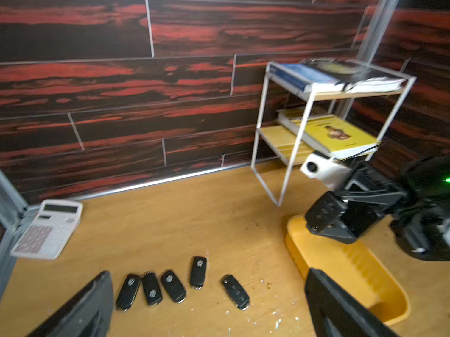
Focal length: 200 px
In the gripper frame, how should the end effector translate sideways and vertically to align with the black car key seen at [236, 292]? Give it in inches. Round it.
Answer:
In the gripper frame, pointing the fingers straight at the black car key seen at [236, 292] calls for a shift of 3 in right and 13 in down.
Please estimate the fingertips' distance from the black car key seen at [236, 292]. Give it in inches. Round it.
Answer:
The gap between the jaw tips and the black car key seen at [236, 292] is about 16 in.
